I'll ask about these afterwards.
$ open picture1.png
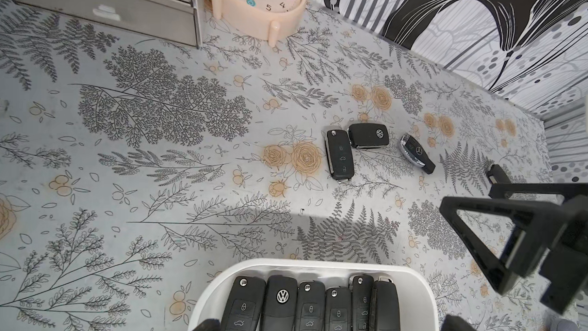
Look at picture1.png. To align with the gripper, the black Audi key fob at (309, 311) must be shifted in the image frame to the right.
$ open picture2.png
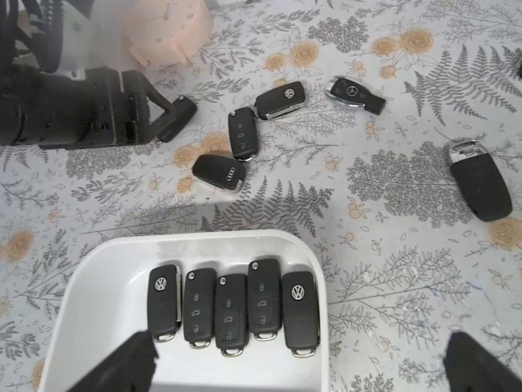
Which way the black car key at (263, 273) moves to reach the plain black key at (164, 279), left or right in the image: left.
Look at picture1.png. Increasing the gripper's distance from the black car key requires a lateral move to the right.
